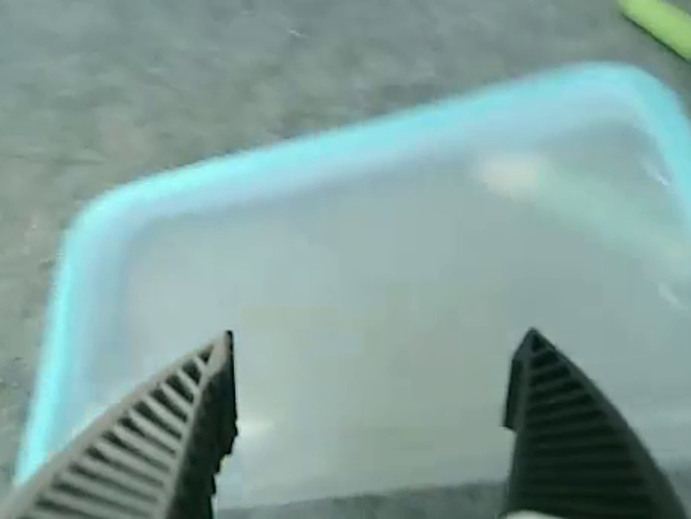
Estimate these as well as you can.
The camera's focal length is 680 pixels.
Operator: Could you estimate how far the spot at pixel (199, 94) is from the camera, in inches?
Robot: 10.3
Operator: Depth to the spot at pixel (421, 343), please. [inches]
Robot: 8.6
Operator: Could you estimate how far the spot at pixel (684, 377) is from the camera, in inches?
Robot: 8.1
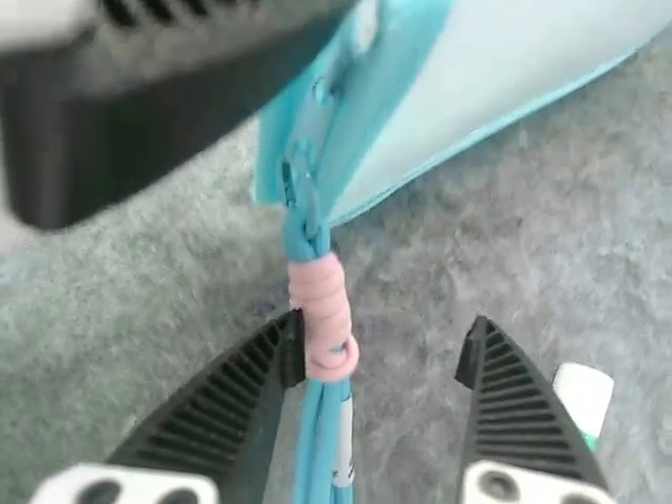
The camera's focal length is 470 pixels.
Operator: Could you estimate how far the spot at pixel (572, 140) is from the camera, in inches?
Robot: 8.6
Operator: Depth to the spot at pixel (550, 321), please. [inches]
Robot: 7.8
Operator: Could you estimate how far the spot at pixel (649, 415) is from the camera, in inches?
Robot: 7.9
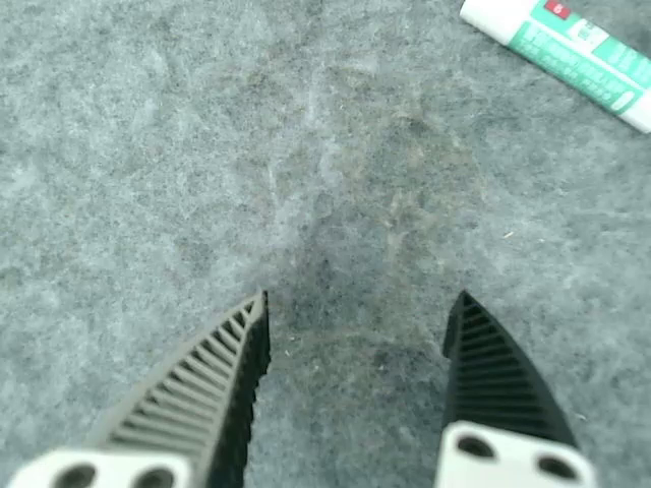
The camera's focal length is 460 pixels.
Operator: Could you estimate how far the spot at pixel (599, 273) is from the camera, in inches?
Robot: 5.5
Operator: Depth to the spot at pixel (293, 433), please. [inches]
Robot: 5.3
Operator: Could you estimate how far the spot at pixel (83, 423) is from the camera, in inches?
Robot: 5.6
